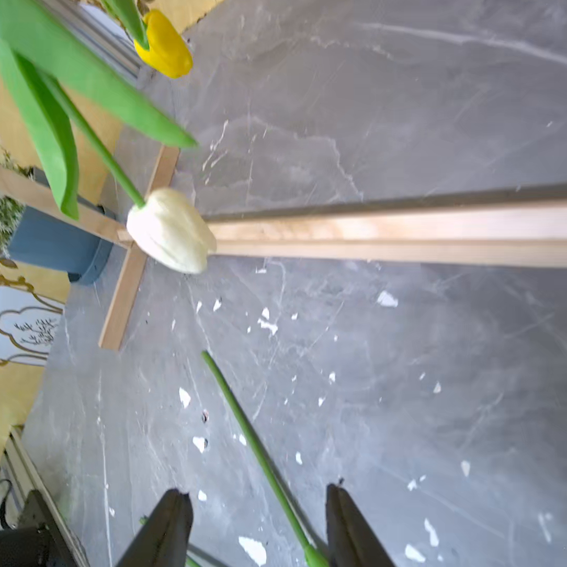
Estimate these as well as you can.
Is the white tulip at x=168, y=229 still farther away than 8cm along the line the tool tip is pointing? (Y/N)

Y

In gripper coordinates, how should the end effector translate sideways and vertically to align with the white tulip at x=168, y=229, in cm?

Shift 4.7cm to the left and 3.3cm up.

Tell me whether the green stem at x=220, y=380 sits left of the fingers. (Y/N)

Y

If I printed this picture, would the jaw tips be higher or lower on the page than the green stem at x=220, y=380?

In the picture, the jaw tips appear lower than the green stem at x=220, y=380.

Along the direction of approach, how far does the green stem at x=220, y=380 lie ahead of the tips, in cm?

About 18.5cm.

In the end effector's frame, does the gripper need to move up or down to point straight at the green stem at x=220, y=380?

You'd move down.

